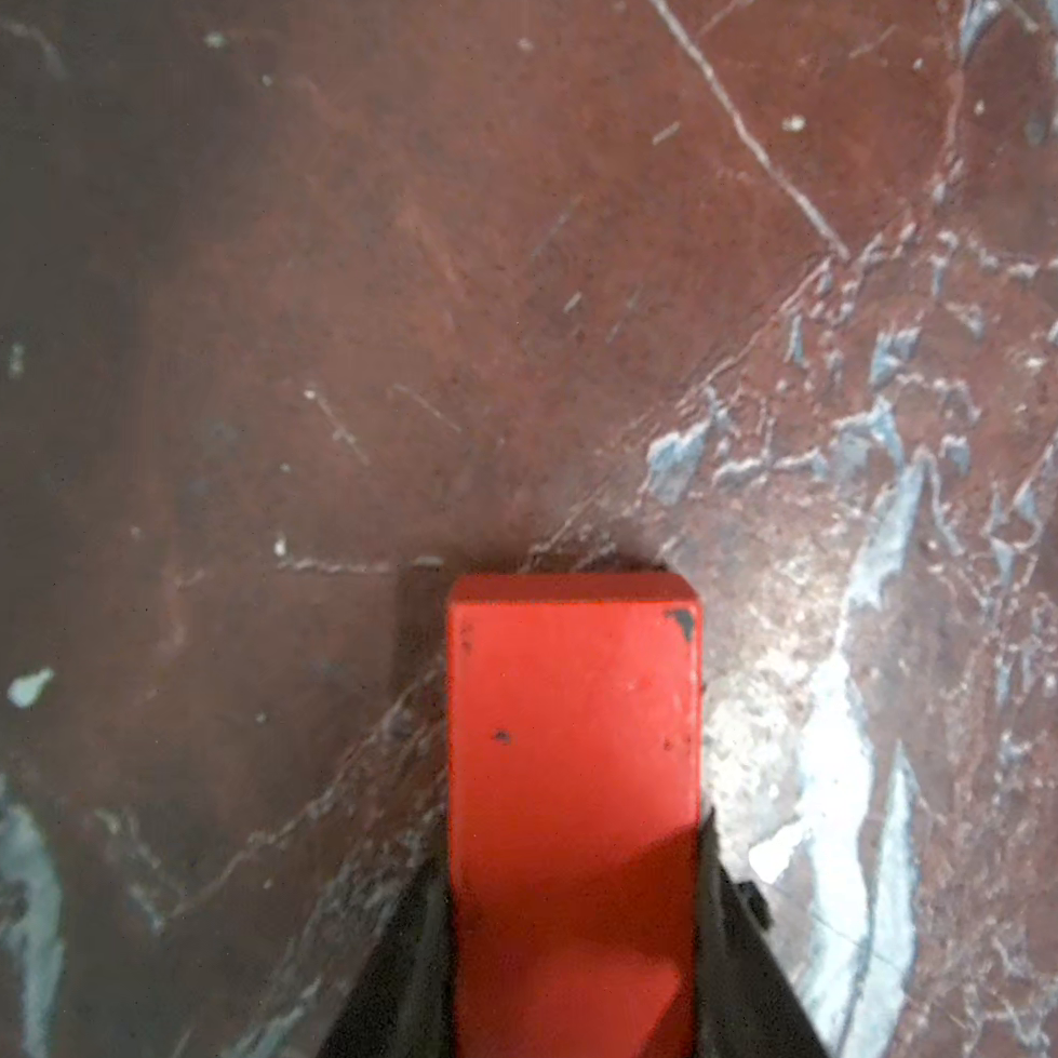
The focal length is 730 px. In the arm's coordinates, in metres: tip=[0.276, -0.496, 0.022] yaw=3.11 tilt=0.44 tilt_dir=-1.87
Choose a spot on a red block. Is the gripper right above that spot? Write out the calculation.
Red block: at (572, 782)
Going straight down, the gripper lands at: (568, 884)
Offset right in the image ≈ -0.002 m
Offset up in the image ≈ 0.018 m
Image right, in the arm's axes = (cos(yaw), sin(yaw)) = (cos(3.11), sin(3.11)) = (-1.000, 0.032)
Image up, in the arm's axes = (-sin(yaw), cos(yaw)) = (-0.032, -1.000)
Move = offset right * image right + offset up * image up = -0.002 * (-1.000, 0.032) + 0.018 * (-0.032, -1.000) = (0.001, -0.018) m
Target = tip + move = (0.276, -0.496) + (0.001, -0.018) = (0.277, -0.514) m
Length of the move = sqrt(0.001^2 + (-0.018)^2) = 0.018 m
Lined up (within 0.02 m)? 0.018 < 0.02, so yes
